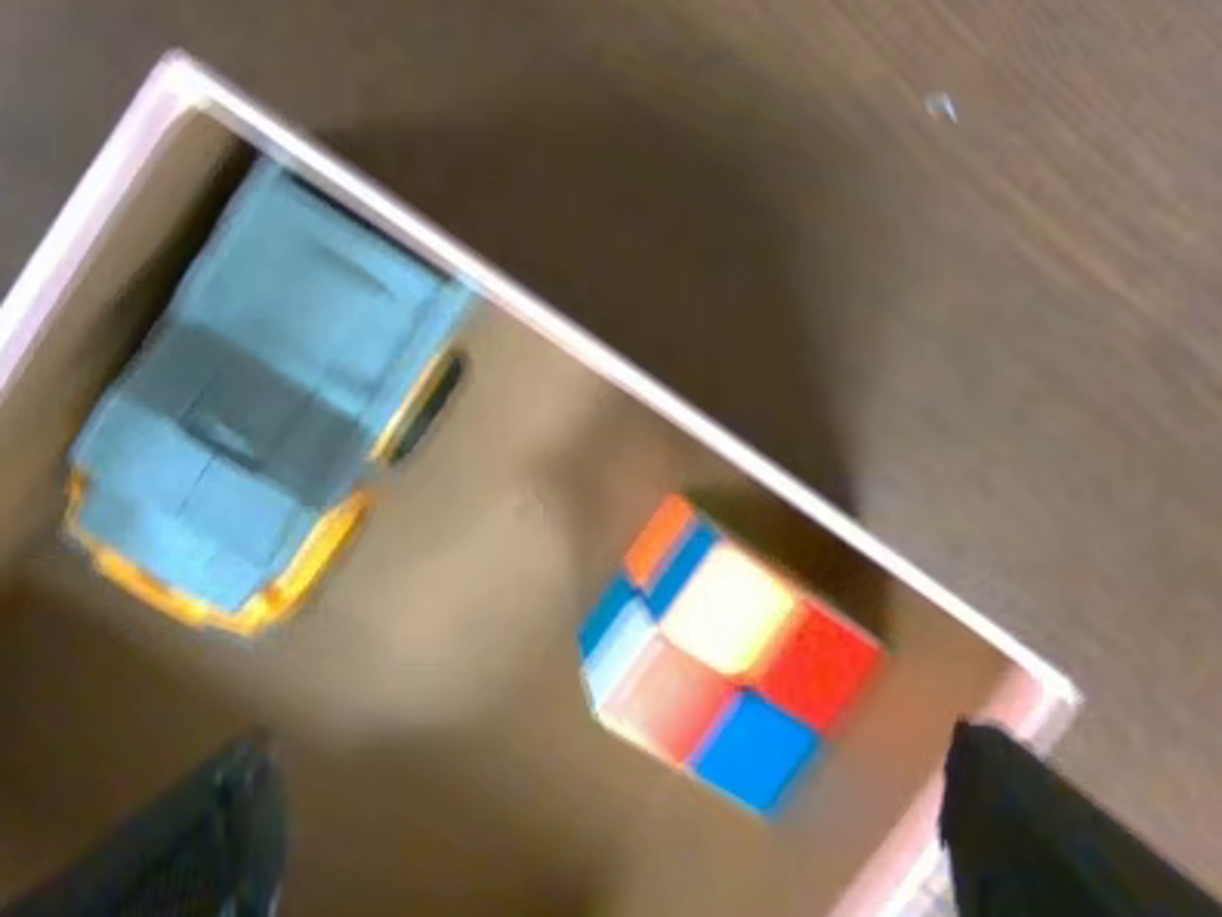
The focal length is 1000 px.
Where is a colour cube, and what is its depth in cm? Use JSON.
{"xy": [732, 665], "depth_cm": 22.6}
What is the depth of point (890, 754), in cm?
20.5
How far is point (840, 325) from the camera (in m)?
0.272
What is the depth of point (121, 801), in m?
0.268
